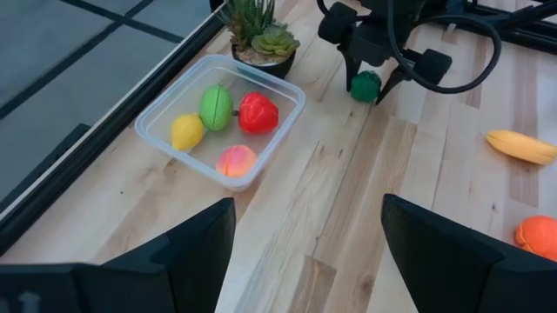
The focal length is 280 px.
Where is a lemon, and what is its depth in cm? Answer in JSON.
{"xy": [186, 130], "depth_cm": 38.0}
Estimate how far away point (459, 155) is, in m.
0.420
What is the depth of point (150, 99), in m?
0.449
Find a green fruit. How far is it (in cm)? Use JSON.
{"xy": [218, 104], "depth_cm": 39.6}
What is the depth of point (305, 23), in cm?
57.6
